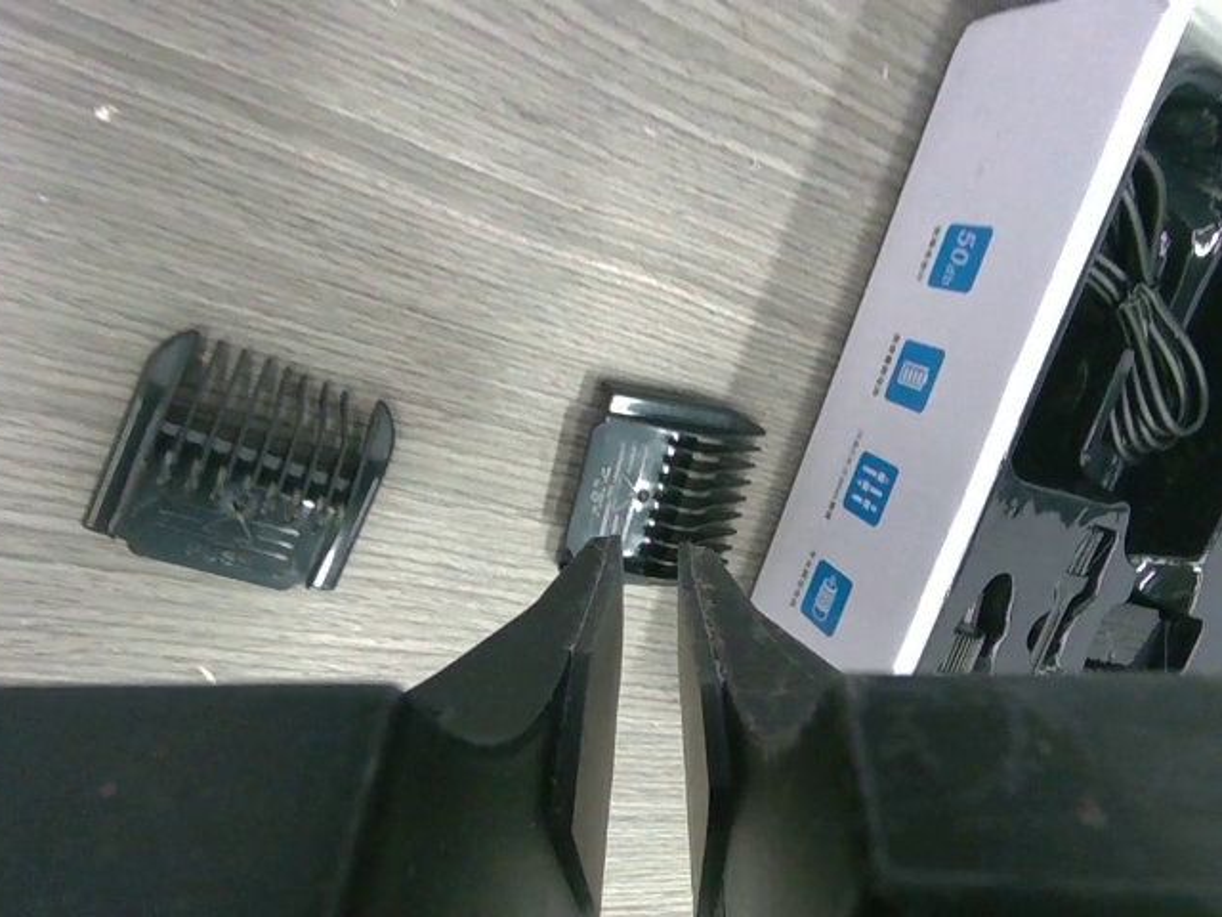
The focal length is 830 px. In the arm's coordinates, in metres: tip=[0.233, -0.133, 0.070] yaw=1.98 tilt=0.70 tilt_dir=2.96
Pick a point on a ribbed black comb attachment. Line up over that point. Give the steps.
Ribbed black comb attachment: pixel (247, 463)
Going straight down, the gripper lands at: (542, 468)
Offset right in the picture ~ -0.063 m
Offset up in the picture ~ 0.012 m
Picture right, in the arm's axes = (cos(yaw), sin(yaw)) = (cos(1.98), sin(1.98)) = (-0.398, 0.917)
Picture up, in the arm's axes = (-sin(yaw), cos(yaw)) = (-0.917, -0.398)
Move = offset right * picture right + offset up * picture up = -0.063 * (-0.398, 0.917) + 0.012 * (-0.917, -0.398) = (0.014, -0.063) m
Target = tip + move = (0.233, -0.133) + (0.014, -0.063) = (0.247, -0.196) m
Distance to move = sqrt(0.014**2 + (-0.063)**2) = 0.065 m
Already lined up (within 0.02 m)? 0.065 >= 0.02, so no
